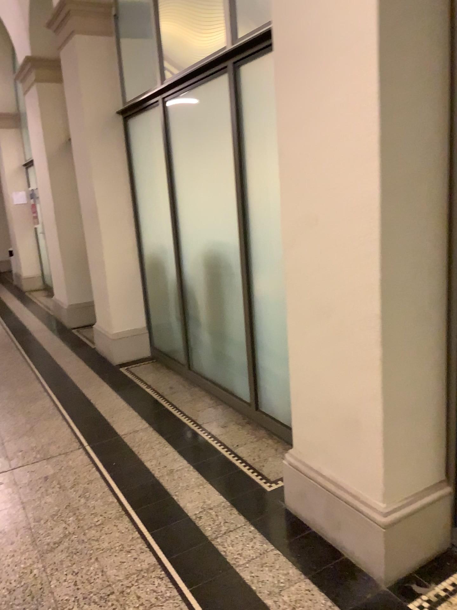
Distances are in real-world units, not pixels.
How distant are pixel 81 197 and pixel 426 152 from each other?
10.9 feet

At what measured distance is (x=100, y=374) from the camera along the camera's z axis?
172 inches

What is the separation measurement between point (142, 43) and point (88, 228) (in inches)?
65.0

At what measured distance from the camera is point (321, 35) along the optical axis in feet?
5.63

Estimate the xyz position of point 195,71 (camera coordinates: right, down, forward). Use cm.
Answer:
(-20, -139, 311)

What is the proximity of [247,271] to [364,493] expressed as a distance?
1.50 m

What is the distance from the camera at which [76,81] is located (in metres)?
4.19

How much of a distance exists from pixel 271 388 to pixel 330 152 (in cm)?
161

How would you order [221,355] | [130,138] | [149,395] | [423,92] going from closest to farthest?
[423,92]
[221,355]
[149,395]
[130,138]

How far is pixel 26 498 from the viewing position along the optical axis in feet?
8.46

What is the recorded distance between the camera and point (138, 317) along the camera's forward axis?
4.73 metres

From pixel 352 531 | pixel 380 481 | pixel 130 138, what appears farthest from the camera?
pixel 130 138

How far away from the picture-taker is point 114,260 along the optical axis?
456cm

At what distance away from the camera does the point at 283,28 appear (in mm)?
1888

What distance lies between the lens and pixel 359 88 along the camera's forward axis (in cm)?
161

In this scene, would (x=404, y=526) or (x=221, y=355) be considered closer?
(x=404, y=526)

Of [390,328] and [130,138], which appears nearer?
[390,328]

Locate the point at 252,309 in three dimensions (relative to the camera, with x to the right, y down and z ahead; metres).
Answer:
(0.15, 0.07, 3.06)

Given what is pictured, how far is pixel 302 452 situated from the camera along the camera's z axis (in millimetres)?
2230

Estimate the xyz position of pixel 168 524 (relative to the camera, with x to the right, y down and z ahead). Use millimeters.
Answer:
(-264, 1019, 2287)

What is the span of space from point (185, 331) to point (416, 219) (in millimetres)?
2550

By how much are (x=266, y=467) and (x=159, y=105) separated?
2.62 meters

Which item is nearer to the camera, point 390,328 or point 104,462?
point 390,328
